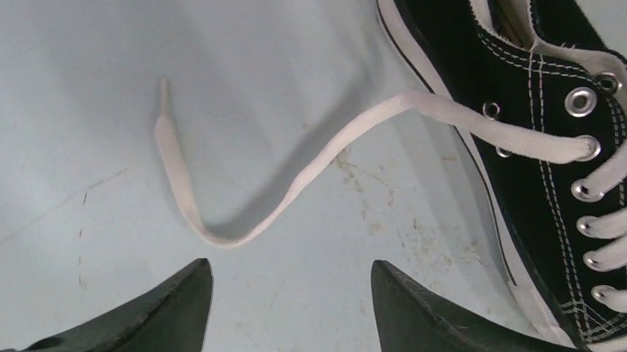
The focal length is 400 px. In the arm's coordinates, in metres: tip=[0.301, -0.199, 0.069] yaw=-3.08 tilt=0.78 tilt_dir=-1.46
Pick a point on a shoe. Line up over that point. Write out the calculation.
Shoe: pixel (549, 105)
Going straight down, the gripper lands at: (293, 242)
Offset right in the image: about 0.095 m
Offset up in the image: about 0.059 m
Image right, in the arm's axes = (cos(yaw), sin(yaw)) = (cos(-3.08), sin(-3.08)) = (-0.998, -0.062)
Image up, in the arm's axes = (-sin(yaw), cos(yaw)) = (0.062, -0.998)
Move = offset right * image right + offset up * image up = 0.095 * (-0.998, -0.062) + 0.059 * (0.062, -0.998) = (-0.091, -0.065) m
Target = tip + move = (0.301, -0.199) + (-0.091, -0.065) = (0.210, -0.264) m
Distance to move = sqrt((-0.091)^2 + (-0.065)^2) = 0.112 m
Lined up before the move (within 0.02 m)? 0.112 >= 0.02, so no
